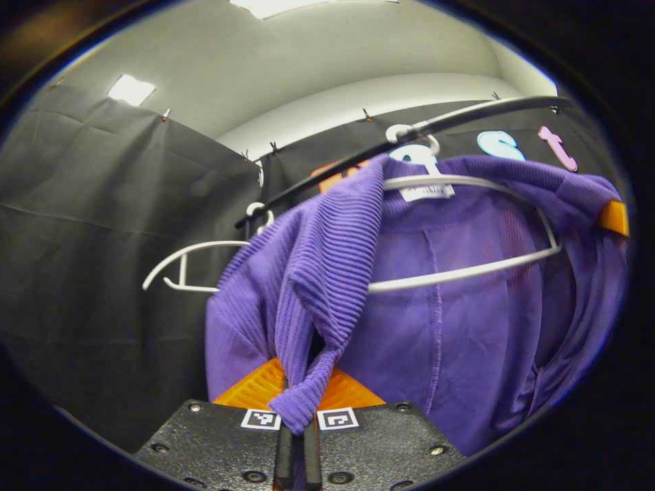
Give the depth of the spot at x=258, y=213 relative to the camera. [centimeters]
Around 39.8 cm.
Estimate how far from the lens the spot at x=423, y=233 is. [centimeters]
Around 17.8 cm.
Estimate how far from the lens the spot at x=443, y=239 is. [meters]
Around 0.174 m.
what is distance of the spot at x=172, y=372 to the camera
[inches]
Around 16.9 in.
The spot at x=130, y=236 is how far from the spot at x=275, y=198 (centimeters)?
Around 51.1 cm.
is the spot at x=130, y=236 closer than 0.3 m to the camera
No.
